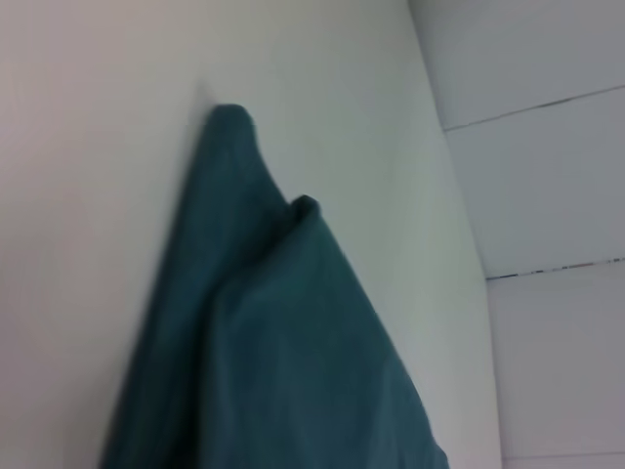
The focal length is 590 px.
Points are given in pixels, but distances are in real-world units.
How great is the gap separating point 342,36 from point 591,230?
80.0 cm

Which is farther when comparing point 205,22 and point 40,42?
point 205,22

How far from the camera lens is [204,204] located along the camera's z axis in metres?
0.23

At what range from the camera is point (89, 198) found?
0.586 feet

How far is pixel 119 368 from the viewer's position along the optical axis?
7.02 inches

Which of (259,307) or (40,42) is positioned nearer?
(40,42)

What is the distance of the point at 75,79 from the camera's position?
0.18 m

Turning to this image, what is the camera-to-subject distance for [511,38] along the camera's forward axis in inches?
35.06

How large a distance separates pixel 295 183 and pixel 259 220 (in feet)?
0.22

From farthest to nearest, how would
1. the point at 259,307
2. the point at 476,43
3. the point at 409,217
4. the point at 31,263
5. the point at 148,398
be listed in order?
the point at 476,43
the point at 409,217
the point at 259,307
the point at 148,398
the point at 31,263

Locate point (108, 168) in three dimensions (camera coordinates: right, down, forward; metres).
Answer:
(-0.062, -0.022, 0.189)

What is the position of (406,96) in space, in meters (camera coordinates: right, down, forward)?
(0.123, -0.174, 0.732)

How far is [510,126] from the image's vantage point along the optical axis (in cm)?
99.3

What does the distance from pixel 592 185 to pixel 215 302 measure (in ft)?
3.21

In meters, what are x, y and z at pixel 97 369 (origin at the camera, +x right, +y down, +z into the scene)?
(-0.059, 0.037, 0.170)

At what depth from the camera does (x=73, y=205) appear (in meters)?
0.17

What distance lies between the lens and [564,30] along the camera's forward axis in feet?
2.85

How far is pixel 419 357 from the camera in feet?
1.81

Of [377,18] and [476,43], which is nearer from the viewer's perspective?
[377,18]

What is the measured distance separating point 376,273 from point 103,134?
0.30 m

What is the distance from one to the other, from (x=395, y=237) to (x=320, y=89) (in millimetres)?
181

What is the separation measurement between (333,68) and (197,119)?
23.0 cm

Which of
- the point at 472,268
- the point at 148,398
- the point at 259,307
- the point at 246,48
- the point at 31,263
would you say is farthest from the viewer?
the point at 472,268
